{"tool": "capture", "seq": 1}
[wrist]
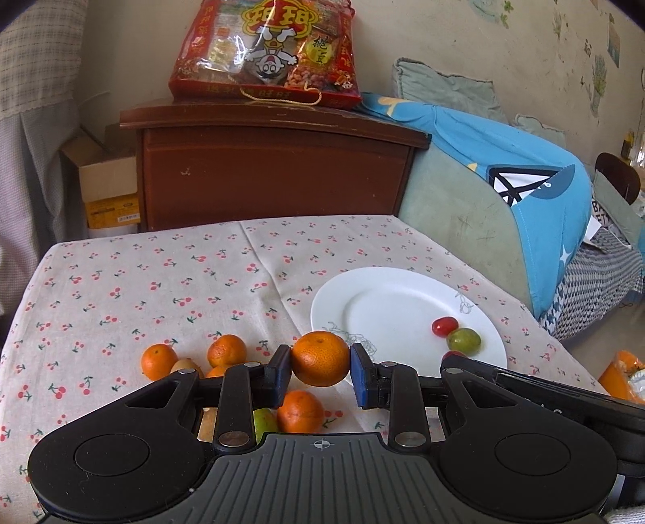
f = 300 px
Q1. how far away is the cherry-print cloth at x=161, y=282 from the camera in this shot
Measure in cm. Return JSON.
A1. {"result_cm": 28.4}

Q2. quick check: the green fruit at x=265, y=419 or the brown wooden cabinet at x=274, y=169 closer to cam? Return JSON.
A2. {"result": "green fruit"}

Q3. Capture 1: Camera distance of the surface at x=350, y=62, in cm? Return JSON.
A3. {"result_cm": 51.0}

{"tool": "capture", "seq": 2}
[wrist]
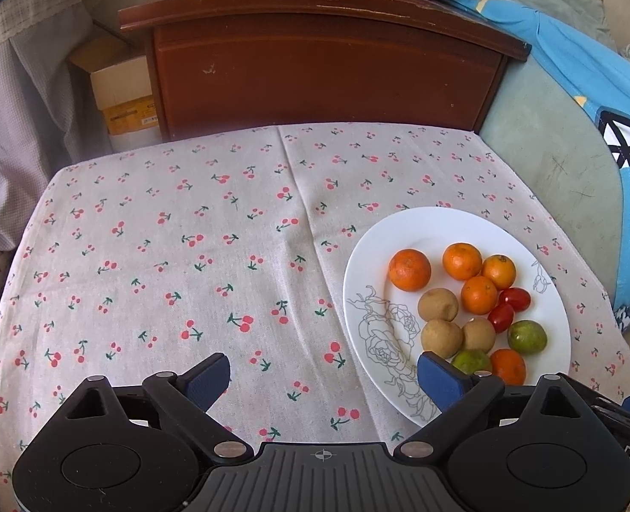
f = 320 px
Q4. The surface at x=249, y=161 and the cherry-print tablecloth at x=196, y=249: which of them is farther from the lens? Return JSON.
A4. {"result": "surface at x=249, y=161"}

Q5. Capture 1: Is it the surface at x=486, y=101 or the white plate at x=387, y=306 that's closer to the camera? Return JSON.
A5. {"result": "white plate at x=387, y=306"}

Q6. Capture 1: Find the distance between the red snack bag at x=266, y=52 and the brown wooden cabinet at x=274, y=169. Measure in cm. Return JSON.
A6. {"result_cm": 27.5}

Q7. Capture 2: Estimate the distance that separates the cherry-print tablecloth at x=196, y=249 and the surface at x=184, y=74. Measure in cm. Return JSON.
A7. {"result_cm": 21.4}

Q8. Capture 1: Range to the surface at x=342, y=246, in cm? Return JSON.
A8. {"result_cm": 40.7}

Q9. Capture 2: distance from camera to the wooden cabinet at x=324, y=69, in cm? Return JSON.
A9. {"result_cm": 31.9}

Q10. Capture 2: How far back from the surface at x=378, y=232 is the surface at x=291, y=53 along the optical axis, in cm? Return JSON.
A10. {"result_cm": 4.9}

